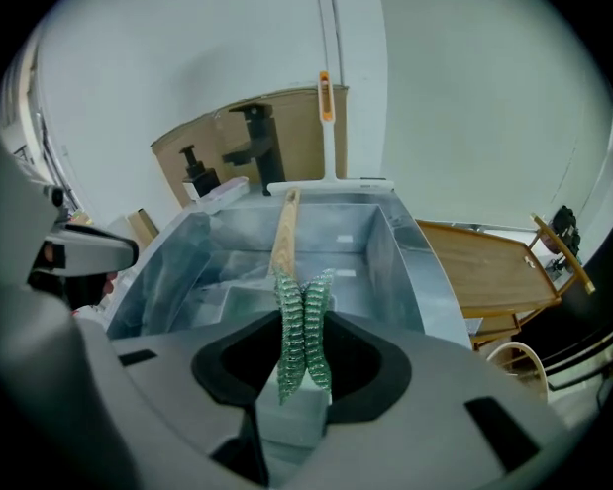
The point at (392, 118) sits deeper in the scene than the point at (378, 132), by 4 cm.
The Euclidean distance from the point at (202, 118) to the point at (241, 109) measures 24 cm.
Of the point at (241, 109) and the point at (304, 165), the one sitting further away is the point at (304, 165).
The camera's distance to the point at (202, 118) comes out to 26 cm.
In camera coordinates, the point at (308, 276) has a depth of 31 cm.
The z-distance from the camera to the point at (404, 295) is 15 cm.
